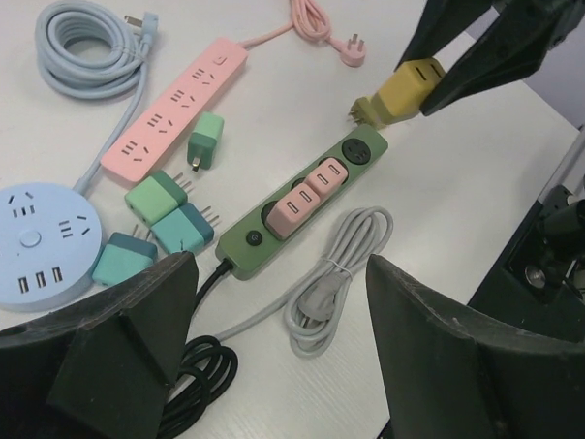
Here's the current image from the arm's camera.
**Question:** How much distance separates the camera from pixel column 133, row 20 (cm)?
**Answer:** I'd say 44 centimetres.

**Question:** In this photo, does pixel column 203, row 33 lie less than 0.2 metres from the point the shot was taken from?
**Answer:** no

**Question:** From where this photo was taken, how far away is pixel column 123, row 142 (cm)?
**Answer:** It's 37 centimetres away.

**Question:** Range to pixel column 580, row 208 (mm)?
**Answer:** Roughly 452 millimetres from the viewpoint.

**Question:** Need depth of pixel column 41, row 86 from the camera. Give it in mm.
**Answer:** Depth: 399 millimetres.

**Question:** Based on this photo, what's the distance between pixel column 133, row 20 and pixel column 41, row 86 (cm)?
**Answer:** About 13 centimetres.

